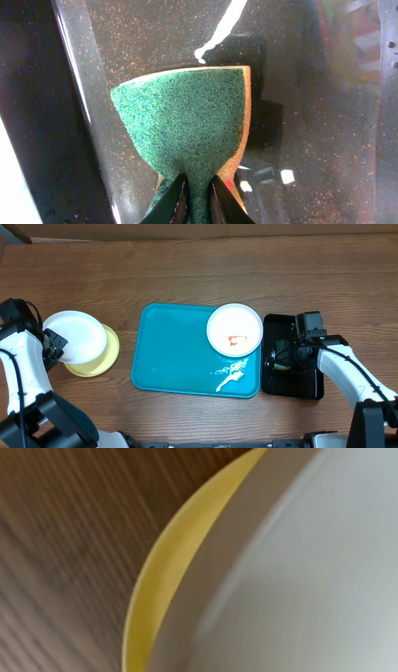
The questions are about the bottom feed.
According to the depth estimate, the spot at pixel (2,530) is 20.2 cm from the camera.
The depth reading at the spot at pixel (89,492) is 20.2 cm.
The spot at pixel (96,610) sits 21.0 cm from the camera.
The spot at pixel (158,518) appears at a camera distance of 20.5 cm.
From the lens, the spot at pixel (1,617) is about 20.8 cm away.
